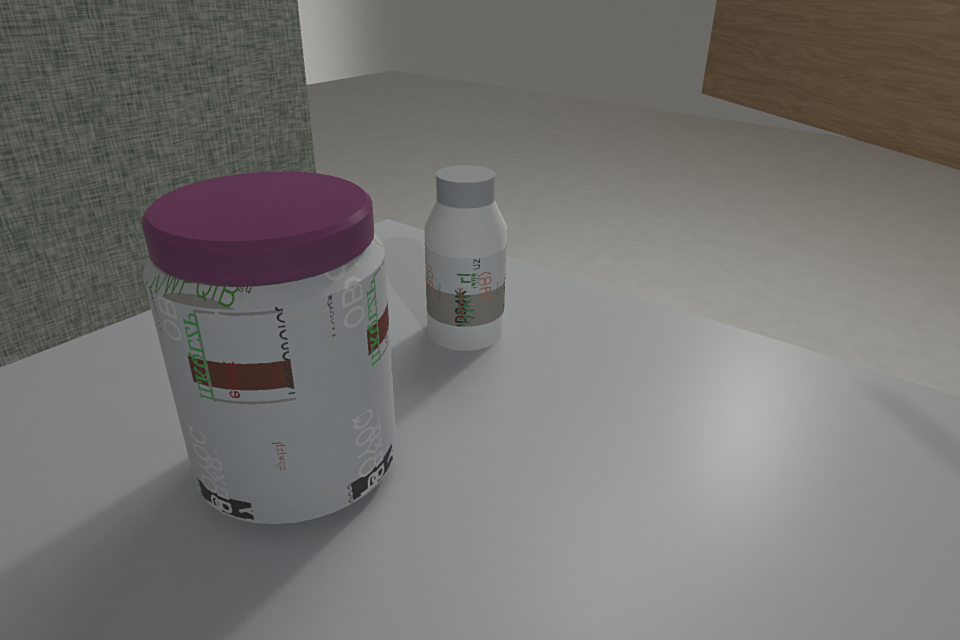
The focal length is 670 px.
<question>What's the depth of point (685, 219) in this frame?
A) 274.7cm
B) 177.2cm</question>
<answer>A) 274.7cm</answer>
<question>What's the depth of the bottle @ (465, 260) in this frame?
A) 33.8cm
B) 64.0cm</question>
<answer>A) 33.8cm</answer>
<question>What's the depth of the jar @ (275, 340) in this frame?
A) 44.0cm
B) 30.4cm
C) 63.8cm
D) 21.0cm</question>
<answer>D) 21.0cm</answer>
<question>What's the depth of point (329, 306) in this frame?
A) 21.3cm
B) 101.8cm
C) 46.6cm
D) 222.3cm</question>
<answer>A) 21.3cm</answer>
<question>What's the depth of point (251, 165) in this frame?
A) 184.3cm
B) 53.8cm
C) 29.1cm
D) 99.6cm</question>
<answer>B) 53.8cm</answer>
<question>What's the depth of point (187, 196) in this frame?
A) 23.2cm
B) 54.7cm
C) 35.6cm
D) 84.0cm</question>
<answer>A) 23.2cm</answer>
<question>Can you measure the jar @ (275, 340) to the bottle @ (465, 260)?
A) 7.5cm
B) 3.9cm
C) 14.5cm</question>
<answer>C) 14.5cm</answer>
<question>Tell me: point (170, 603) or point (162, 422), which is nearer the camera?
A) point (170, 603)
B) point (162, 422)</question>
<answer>A) point (170, 603)</answer>
